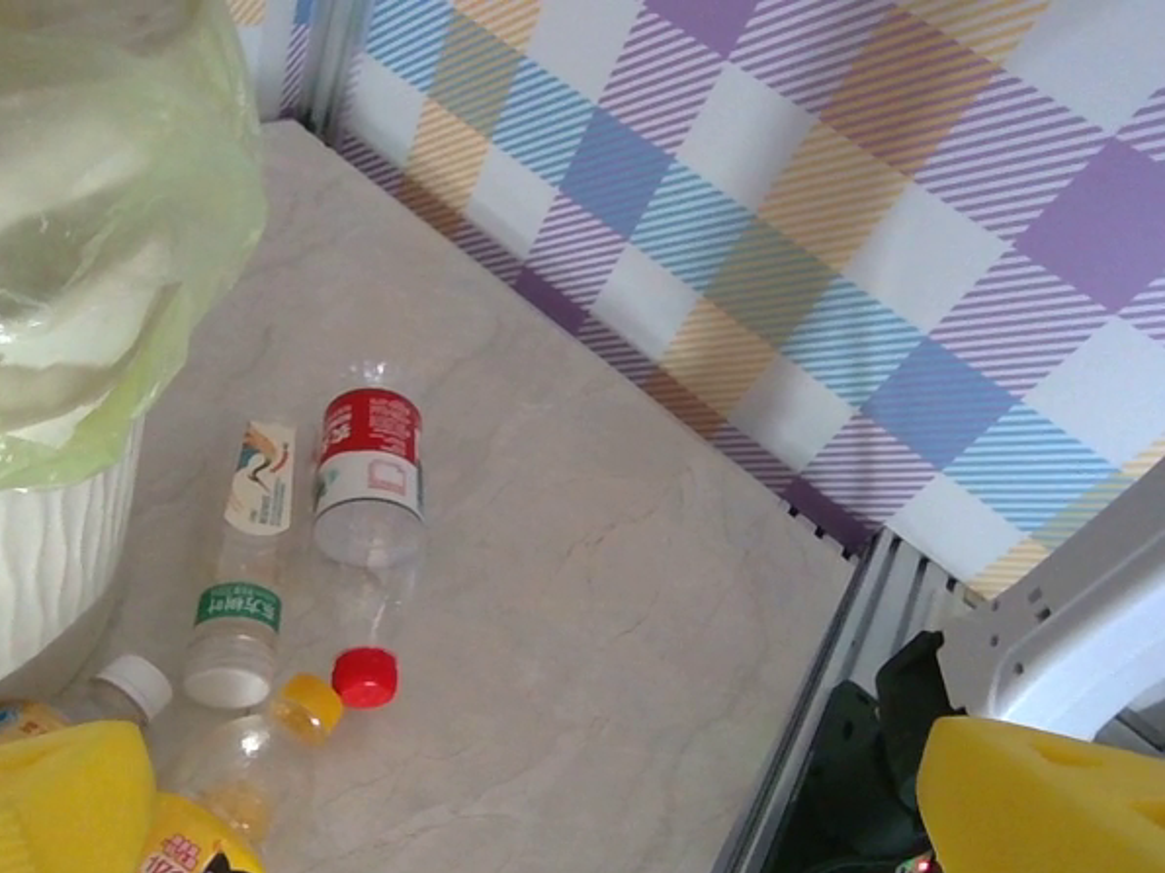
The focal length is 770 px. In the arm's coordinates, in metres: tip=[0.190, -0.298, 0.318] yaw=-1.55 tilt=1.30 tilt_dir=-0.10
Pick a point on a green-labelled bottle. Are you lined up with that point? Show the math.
Green-labelled bottle: at (239, 606)
Going straight down, the gripper lands: below the image
Offset right in the image ~ -0.049 m
Offset up in the image ~ 0.177 m
Image right, in the arm's axes = (cos(yaw), sin(yaw)) = (cos(-1.55), sin(-1.55)) = (0.021, -1.000)
Image up, in the arm's axes = (-sin(yaw), cos(yaw)) = (1.000, 0.021)
Move = offset right * image right + offset up * image up = -0.049 * (0.021, -1.000) + 0.177 * (1.000, 0.021) = (0.176, 0.053) m
New position = tip + move = (0.190, -0.298) + (0.176, 0.053) = (0.366, -0.245) m
Length of the move = sqrt(0.176**2 + 0.053**2) = 0.184 m
Lined up (within 0.02 m)? 0.184 >= 0.02, so no
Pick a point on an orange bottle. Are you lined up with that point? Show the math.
Orange bottle: at (208, 862)
Going straight down, the gripper lands: below the image
Offset right in the image ~ -0.032 m
Offset up in the image ~ 0.062 m
Image right, in the arm's axes = (cos(yaw), sin(yaw)) = (cos(-1.55), sin(-1.55)) = (0.021, -1.000)
Image up, in the arm's axes = (-sin(yaw), cos(yaw)) = (1.000, 0.021)
Move = offset right * image right + offset up * image up = -0.032 * (0.021, -1.000) + 0.062 * (1.000, 0.021) = (0.061, 0.033) m
New position = tip + move = (0.190, -0.298) + (0.061, 0.033) = (0.251, -0.265) m
Length of the move = sqrt(0.061**2 + 0.033**2) = 0.069 m
Lined up (within 0.02 m)? 0.069 >= 0.02, so no
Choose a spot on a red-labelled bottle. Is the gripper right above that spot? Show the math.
Red-labelled bottle: at (368, 469)
Going straight down, the gripper lands: below the image
Offset right in the image ~ -0.005 m
Offset up in the image ~ 0.272 m
Image right, in the arm's axes = (cos(yaw), sin(yaw)) = (cos(-1.55), sin(-1.55)) = (0.021, -1.000)
Image up, in the arm's axes = (-sin(yaw), cos(yaw)) = (1.000, 0.021)
Move = offset right * image right + offset up * image up = -0.005 * (0.021, -1.000) + 0.272 * (1.000, 0.021) = (0.272, 0.011) m
New position = tip + move = (0.190, -0.298) + (0.272, 0.011) = (0.462, -0.287) m
Length of the move = sqrt(0.272**2 + 0.011**2) = 0.272 m
Lined up (within 0.02 m)? 0.272 >= 0.02, so no
